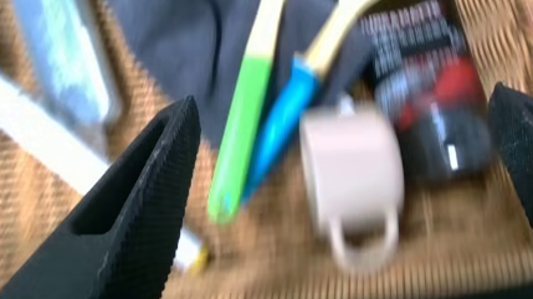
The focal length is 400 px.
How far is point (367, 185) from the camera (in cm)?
17.4
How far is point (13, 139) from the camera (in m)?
0.221
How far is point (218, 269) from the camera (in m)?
0.204
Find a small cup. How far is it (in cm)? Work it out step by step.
Location: (348, 142)
Edges: (345, 113), (367, 271)
Size in the image = sqrt((367 - 345)^2 + (271 - 113)^2) = 160 px
Physical size: about 6.7 cm
Depth = focal length * physical size / size in the image = 400 * 6.7 / 160 = 16.8 cm
